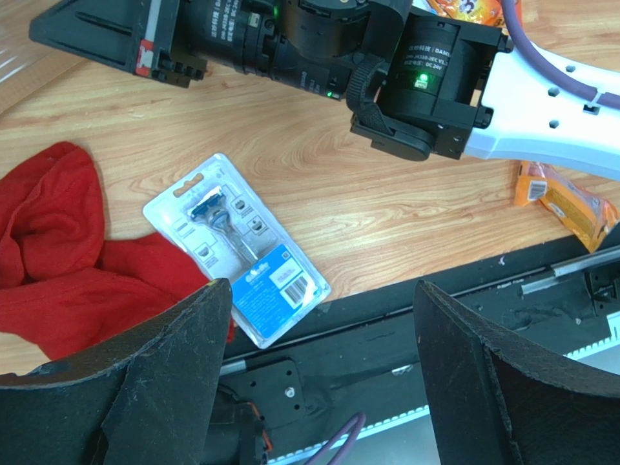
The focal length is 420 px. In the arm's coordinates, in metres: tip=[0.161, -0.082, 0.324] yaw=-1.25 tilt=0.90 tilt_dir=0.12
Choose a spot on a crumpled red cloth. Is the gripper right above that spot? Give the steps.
Crumpled red cloth: pixel (21, 252)
Where the gripper would land: (256, 255)
Offset right in the image ≈ -0.208 m
Offset up in the image ≈ 0.005 m
Image right, in the arm's axes = (cos(yaw), sin(yaw)) = (cos(-1.25), sin(-1.25)) = (0.315, -0.949)
Image up, in the arm's axes = (-sin(yaw), cos(yaw)) = (0.949, 0.315)
Move = offset right × image right + offset up × image up = -0.208 × (0.315, -0.949) + 0.005 × (0.949, 0.315) = (-0.061, 0.199) m
New position = tip + move = (0.161, -0.082) + (-0.061, 0.199) = (0.100, 0.117) m
Length of the move = √((-0.061)² + 0.199²) = 0.208 m
Lined up (within 0.02 m)? 0.208 ≥ 0.02, so no
